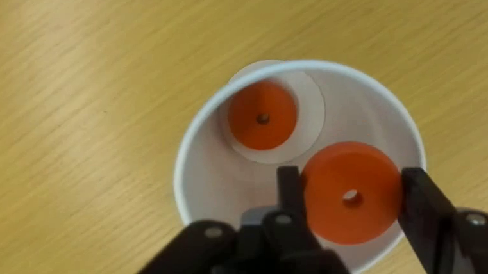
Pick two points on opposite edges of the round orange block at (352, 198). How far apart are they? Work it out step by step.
True size ≈ 3.6 cm
Opposite edges: (350, 141), (355, 243)
Size in pixels = √((355 - 350)² + (243 - 141)²) = 102 px
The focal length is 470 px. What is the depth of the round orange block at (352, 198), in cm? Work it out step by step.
Distance from the camera = focal length × true size / size in pixels = 470 × 3.6 / 102 = 16.6 cm
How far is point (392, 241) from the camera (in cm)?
17.7
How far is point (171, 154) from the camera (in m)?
0.272
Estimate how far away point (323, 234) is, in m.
0.164
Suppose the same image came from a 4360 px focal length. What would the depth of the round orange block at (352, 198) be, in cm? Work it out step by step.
Distance from the camera = focal length × true size / size in pixels = 4360 × 3.6 / 102 = 153.9 cm
